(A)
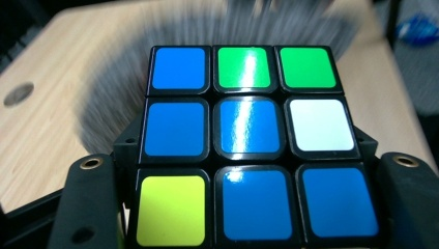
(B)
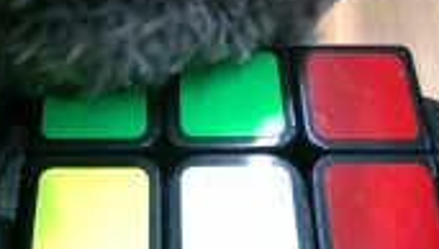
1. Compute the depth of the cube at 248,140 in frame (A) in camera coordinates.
0.071 m
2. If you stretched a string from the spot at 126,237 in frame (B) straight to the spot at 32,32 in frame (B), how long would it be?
0.039 m
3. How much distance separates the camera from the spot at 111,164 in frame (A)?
0.071 m
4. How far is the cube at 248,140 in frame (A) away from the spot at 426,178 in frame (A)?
0.050 m
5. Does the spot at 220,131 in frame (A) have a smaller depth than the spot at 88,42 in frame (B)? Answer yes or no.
Yes
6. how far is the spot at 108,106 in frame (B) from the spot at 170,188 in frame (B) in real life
0.017 m
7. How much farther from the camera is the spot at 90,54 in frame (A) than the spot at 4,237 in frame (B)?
0.300 m
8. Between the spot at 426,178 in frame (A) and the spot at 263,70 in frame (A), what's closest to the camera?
The spot at 426,178 in frame (A)
